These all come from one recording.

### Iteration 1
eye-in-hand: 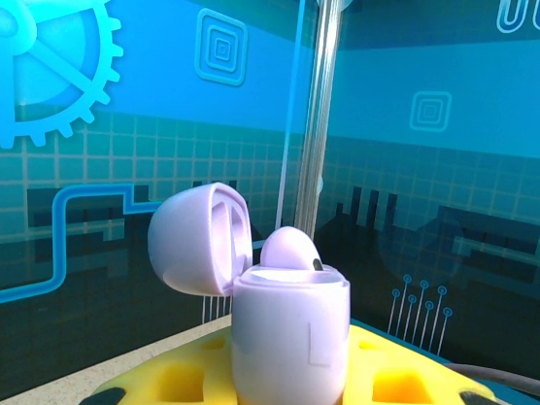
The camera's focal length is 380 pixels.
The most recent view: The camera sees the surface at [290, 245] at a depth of 0.08 metres.

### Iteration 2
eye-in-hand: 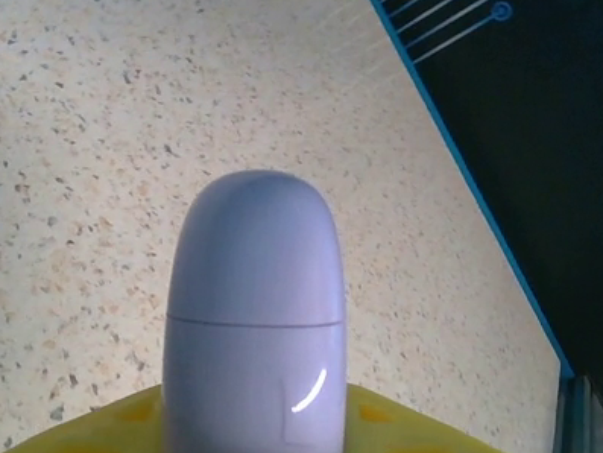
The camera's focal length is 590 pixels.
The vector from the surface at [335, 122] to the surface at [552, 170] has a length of 0.32 metres.
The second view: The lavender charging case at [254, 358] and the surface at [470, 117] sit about 0.60 metres from each other.
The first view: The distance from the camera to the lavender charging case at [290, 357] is 0.06 metres.
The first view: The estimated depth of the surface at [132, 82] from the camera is 0.58 metres.
